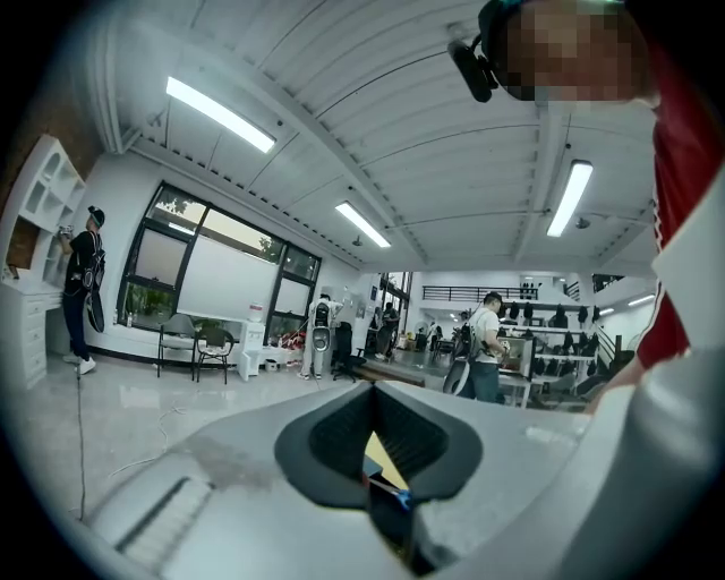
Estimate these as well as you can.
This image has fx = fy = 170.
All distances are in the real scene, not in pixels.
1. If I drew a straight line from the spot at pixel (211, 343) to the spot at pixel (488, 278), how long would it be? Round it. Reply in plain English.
About 7.9m.
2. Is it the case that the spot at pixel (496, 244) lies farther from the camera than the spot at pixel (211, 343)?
Yes.
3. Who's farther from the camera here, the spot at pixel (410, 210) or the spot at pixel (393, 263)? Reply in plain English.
The spot at pixel (393, 263) is farther.
